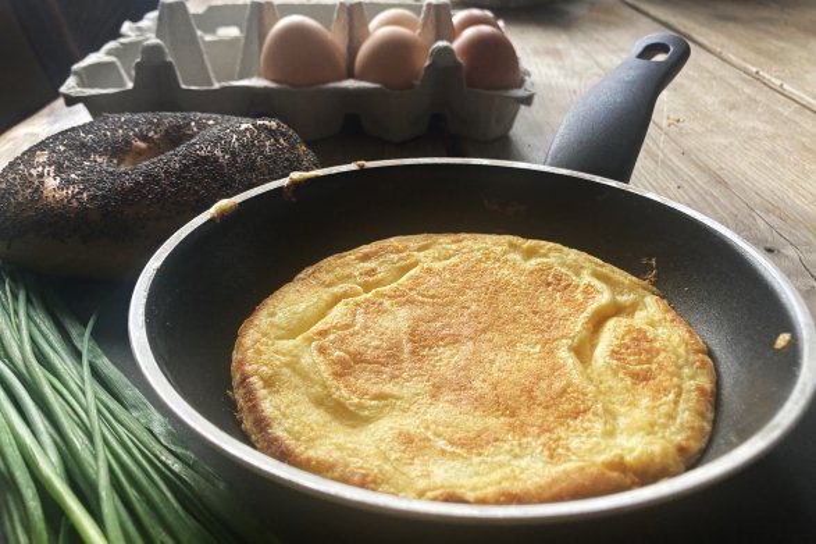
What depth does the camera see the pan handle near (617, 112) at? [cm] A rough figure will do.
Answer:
Approximately 44 cm
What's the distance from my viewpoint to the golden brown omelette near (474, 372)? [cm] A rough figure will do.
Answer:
Approximately 35 cm
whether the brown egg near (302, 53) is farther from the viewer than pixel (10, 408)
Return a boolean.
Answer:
True
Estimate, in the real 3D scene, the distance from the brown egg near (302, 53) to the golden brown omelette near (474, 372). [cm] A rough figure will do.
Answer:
Approximately 27 cm
